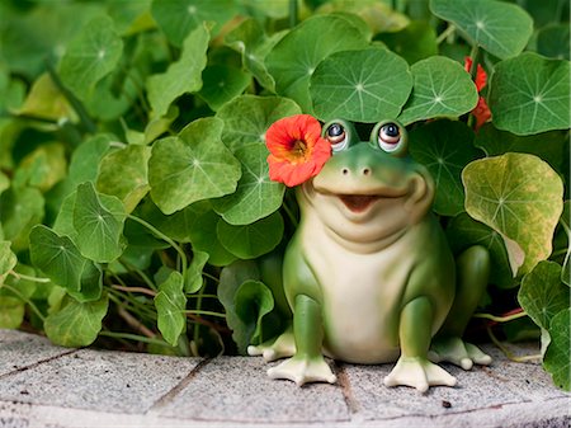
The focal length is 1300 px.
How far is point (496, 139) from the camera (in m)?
1.08
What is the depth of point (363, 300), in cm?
95.9
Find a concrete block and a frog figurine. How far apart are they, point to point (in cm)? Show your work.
Concrete block: at (253, 395), depth: about 91.8 cm
Frog figurine: at (376, 268), depth: about 95.8 cm
Offset across the image: about 12.5 cm
Depth offset = 95.8 - 91.8 = 4.0 cm
Total distance = sqrt(offset across the image^2 + depth offset^2) = sqrt(12.5^2 + 4.0^2) = 13.1 cm
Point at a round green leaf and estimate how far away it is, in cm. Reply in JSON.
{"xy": [517, 202], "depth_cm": 100.1}
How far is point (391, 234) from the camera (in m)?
0.96
